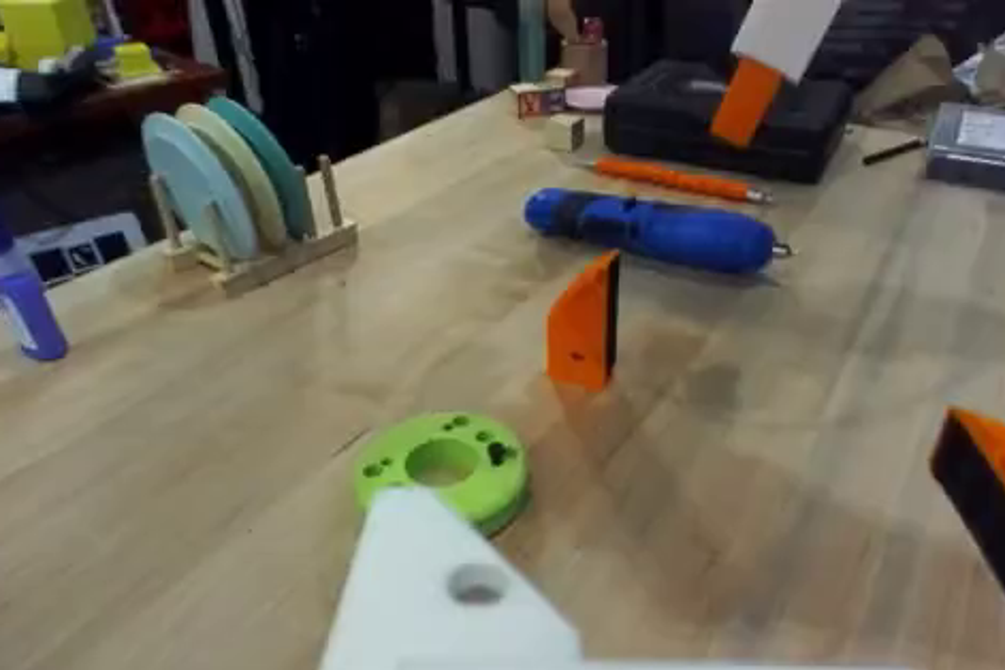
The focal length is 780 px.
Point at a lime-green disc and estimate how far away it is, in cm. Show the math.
Location: (453, 455)
Edges: (362, 452), (525, 483)
Size in pixels = √((525 − 362)² + (483 − 452)²) = 166 px
Actual size ≈ 8.9 cm
Distance from the camera = focal length × actual size / size in pixels = 780 × 8.9 / 166 = 41.8 cm
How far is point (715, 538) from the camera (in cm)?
38.5
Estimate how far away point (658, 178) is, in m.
0.756
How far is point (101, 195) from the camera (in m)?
1.427
